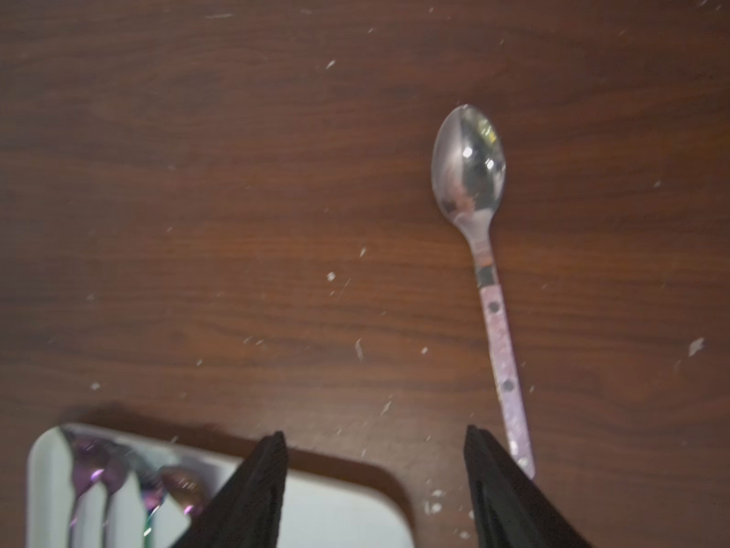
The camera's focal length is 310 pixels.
[request] I'd like to know the distance between the table at (x=149, y=190) and the tray at (x=340, y=512). Report lengths in centimetres. Reply in plain English.
[reply] Around 26.5 cm.
[request] Next, the distance between the pink-handled spoon at (x=488, y=265) and point (x=676, y=300). Report lengths in centimetres. Reply in plain English.
[reply] I'd say 10.2 cm.
[request] What distance is the pink-handled spoon at (x=488, y=265) from the camera at (centimetres)? Reply in plain English.
[reply] It's roughly 18.6 cm from the lens.
[request] checking depth order, the tray at (x=340, y=512) or point (x=657, y=312) nearer the camera? Reply in plain English.
[reply] Going with point (x=657, y=312).
[request] Distance of point (x=657, y=312) relative to point (x=429, y=180) (centimetres)? Reply in plain English.
[reply] I get 14.8 cm.
